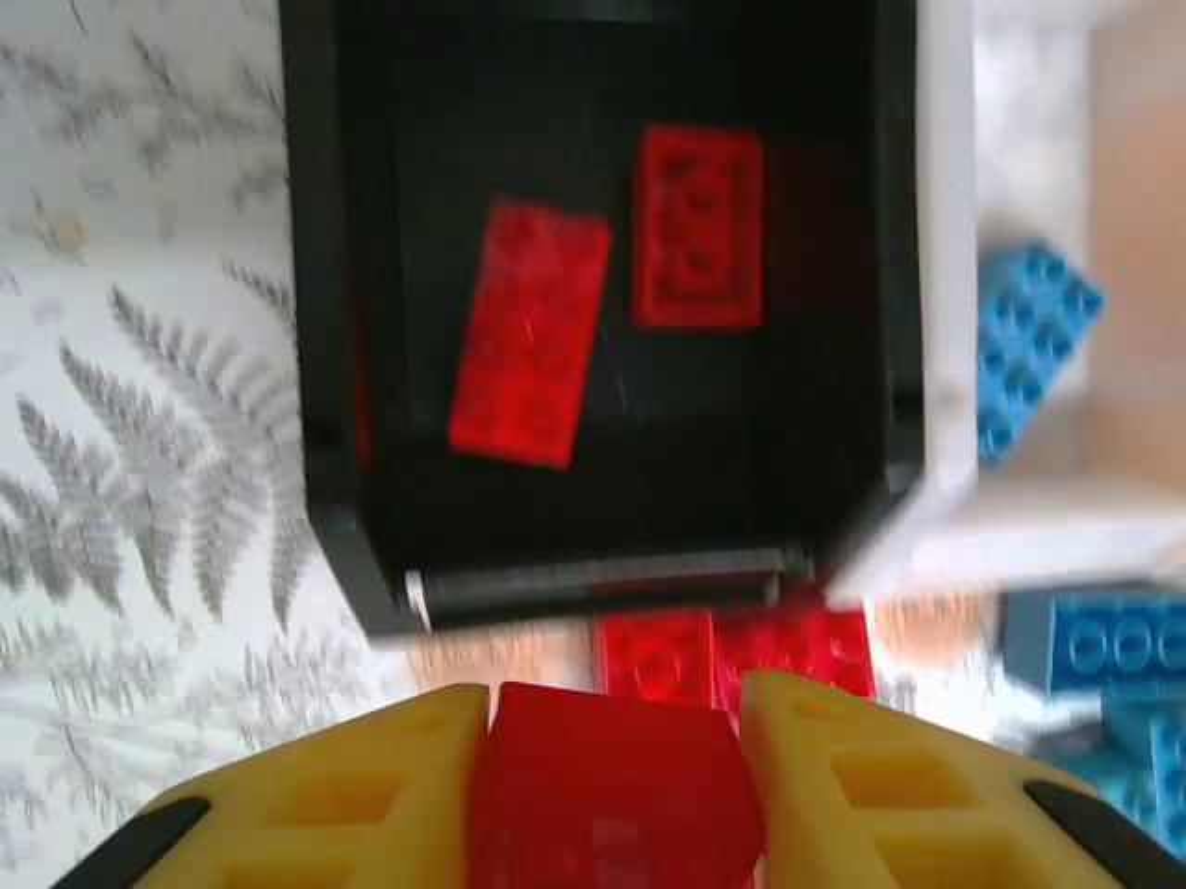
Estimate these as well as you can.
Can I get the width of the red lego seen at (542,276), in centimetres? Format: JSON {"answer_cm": 3}
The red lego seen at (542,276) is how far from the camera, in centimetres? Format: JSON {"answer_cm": 19}
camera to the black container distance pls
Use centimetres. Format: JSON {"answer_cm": 22}
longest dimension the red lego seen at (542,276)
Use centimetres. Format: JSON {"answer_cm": 7}
